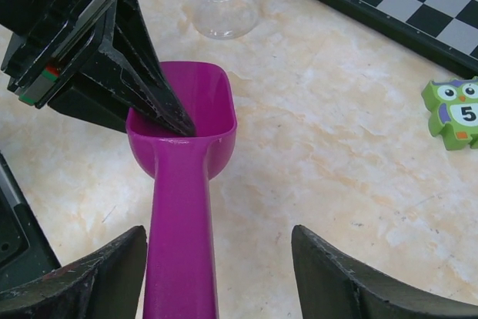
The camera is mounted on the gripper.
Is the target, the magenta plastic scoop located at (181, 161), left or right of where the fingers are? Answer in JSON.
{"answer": "left"}
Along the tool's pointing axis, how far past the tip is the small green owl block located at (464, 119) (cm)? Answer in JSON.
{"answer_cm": 16.0}
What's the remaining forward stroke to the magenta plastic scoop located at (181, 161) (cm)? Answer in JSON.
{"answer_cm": 2.6}
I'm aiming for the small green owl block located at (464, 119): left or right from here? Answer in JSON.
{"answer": "right"}
